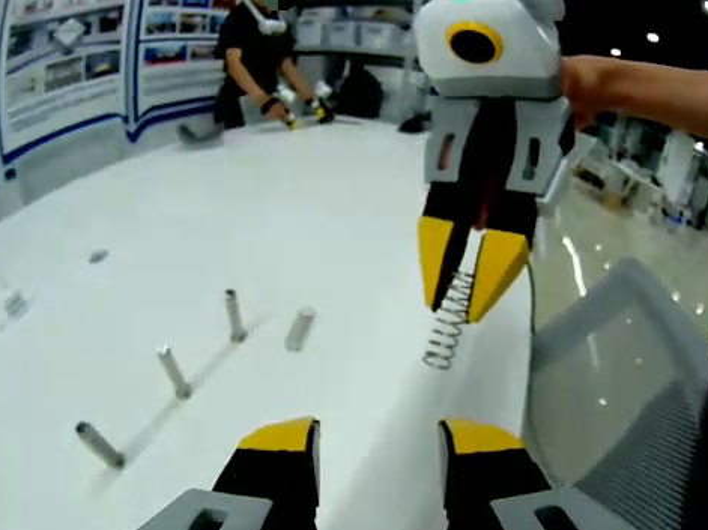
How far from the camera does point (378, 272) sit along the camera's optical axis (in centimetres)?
42.5

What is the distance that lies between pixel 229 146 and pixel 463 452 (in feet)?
3.548

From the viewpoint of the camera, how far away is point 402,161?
957 millimetres

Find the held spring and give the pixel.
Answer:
(448, 323)

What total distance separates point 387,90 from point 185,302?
2.330 metres

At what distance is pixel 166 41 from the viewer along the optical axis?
59.55 inches

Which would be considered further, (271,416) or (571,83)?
(271,416)

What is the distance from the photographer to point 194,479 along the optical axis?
17.5 cm

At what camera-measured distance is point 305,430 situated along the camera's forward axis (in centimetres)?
9.4

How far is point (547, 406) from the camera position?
0.264 meters

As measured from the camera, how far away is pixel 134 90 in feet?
4.969

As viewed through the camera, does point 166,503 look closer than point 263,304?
Yes

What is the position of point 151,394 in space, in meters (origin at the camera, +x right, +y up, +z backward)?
(-0.185, -0.114, -0.228)

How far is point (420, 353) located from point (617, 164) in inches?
243.26

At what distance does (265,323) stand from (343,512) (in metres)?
0.205

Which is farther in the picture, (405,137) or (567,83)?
(405,137)

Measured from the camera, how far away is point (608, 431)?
193 mm

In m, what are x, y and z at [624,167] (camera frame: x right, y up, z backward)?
(4.809, 1.810, -3.988)
